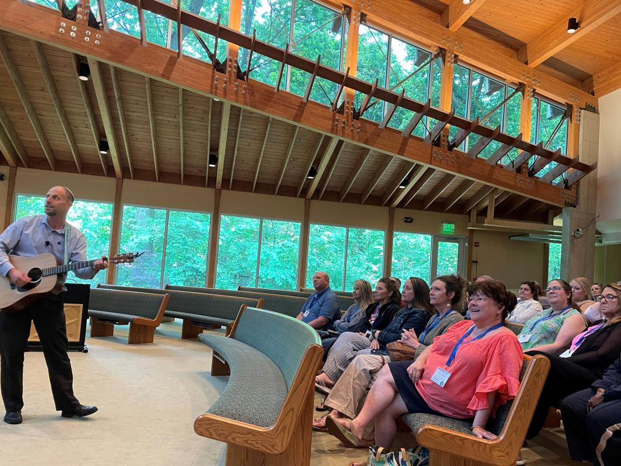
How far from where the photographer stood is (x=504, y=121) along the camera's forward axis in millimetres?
10581

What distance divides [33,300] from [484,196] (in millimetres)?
11577

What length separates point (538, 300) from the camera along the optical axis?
6.06m

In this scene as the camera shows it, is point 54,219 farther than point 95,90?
No

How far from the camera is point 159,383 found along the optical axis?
4.31m

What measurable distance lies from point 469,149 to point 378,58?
2.31 m

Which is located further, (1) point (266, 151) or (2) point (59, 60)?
(1) point (266, 151)

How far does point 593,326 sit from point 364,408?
1.77 meters

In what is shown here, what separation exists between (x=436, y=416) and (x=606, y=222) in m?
10.0

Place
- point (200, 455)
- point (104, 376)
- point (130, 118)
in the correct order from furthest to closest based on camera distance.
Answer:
point (130, 118) > point (104, 376) > point (200, 455)

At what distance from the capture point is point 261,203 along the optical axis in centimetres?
1225

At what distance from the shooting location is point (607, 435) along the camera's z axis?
2.37 metres

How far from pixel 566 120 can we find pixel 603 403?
9.78 metres

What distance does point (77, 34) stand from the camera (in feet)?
20.6

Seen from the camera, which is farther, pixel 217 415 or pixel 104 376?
pixel 104 376

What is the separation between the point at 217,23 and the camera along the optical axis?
6433 millimetres

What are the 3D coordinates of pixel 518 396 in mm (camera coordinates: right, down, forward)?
(864, 681, 2226)

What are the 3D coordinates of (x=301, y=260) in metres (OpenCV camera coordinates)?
(-0.22, 0.65, 12.40)

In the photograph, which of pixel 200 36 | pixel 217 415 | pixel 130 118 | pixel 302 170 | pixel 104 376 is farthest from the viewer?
pixel 302 170

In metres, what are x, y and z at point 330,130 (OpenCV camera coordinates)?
(0.31, -1.57, 8.18)

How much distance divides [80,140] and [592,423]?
10048 mm

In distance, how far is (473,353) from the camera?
2499 millimetres

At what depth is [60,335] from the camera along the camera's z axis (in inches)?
126
